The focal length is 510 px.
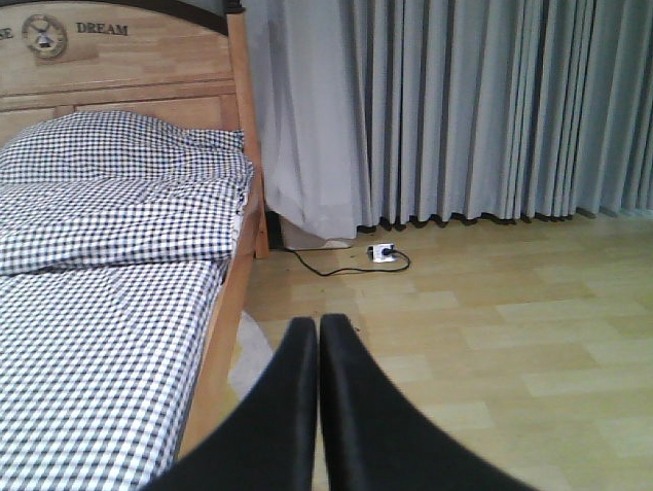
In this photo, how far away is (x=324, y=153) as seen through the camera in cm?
214.9

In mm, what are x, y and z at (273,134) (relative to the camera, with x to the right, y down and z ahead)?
(-224, -468, 2131)

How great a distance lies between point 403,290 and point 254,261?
669 mm

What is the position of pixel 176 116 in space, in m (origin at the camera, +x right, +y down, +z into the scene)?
(-0.590, -0.506, 1.985)

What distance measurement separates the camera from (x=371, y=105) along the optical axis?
2196mm

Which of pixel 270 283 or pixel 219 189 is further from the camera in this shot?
pixel 270 283

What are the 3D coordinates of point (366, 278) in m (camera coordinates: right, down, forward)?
(0.161, 0.131, 2.060)

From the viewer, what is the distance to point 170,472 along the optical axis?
0.064 m

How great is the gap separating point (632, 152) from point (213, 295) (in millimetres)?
2114

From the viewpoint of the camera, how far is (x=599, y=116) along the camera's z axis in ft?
7.491

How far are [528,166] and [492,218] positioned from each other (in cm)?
31.3

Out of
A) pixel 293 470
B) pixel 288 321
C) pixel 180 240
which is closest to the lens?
pixel 293 470

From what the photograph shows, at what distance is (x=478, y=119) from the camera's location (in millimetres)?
2254

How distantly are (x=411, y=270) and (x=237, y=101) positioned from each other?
3.191ft

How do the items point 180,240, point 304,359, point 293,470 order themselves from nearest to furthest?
point 293,470 < point 304,359 < point 180,240

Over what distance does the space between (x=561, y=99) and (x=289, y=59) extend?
119.7cm

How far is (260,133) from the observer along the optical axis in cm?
211.6

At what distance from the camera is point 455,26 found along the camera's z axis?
2.105 meters

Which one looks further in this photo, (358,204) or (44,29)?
(358,204)

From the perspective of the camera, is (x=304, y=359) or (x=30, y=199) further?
(x=30, y=199)

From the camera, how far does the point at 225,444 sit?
71mm

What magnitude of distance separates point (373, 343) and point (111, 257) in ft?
2.833

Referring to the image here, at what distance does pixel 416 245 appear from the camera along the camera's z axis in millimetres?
2308
